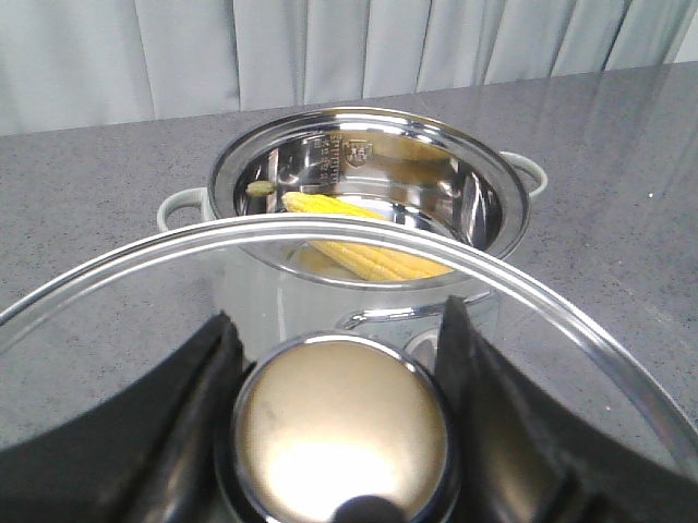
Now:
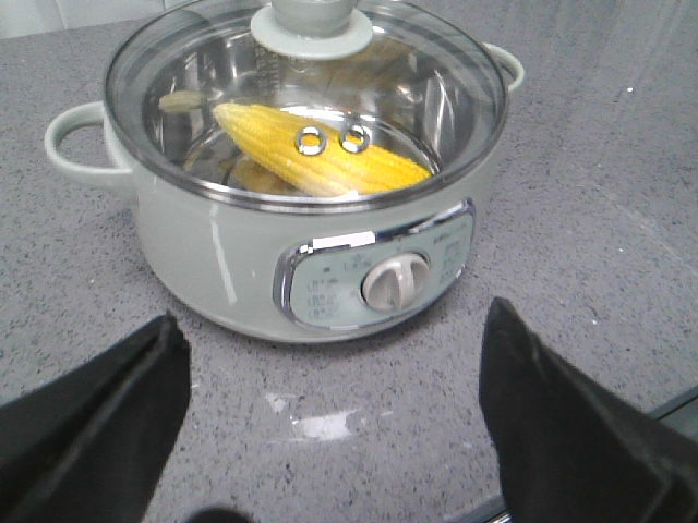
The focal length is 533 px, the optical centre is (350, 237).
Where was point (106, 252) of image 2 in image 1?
[183, 313]
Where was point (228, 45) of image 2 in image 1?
[303, 143]
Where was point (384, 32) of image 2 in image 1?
[429, 140]
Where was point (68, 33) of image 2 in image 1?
[158, 123]
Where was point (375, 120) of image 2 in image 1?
[418, 211]
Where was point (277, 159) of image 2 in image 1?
[333, 246]
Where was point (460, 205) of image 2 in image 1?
[488, 292]
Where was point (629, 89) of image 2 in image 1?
[651, 195]
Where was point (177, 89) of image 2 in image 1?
[260, 177]
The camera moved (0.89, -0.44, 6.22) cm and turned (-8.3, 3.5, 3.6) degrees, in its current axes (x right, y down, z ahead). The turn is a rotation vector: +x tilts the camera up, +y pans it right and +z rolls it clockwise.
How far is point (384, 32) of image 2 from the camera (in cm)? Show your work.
Same point in image 1: (429, 140)
Lens distortion: small
Corrected for the turn = (429, 140) rotated by (8.3, -3.5, -3.6) degrees = (389, 55)
Shift in y = 55 − 32 = 23 px
Pixels from centre = 55 − 237 = -182 px
Depth = (focal length × move down − pixels from centre × move ahead) / shift = (533 × (-0.44) − (-182) × 6.22) / 23 = (-234.52 − (-1132.04)) / 23 = 897.52 / 23 = 39.0 cm
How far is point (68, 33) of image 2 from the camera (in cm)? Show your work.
Same point in image 1: (158, 123)
Lens distortion: small
Corrected for the turn = (158, 123) rotated by (8.3, -3.5, -3.6) degrees = (101, 49)
Shift in x = 101 − 68 = 33 px
Pixels from centre = 101 − 350 = -249 px
Depth = (focal length × move right − pixels from centre × move ahead) / shift = (533 × 0.89 − (-249) × 6.22) / 33 = (474.37 − (-1548.78)) / 33 = 2023.15 / 33 = 61.3 cm
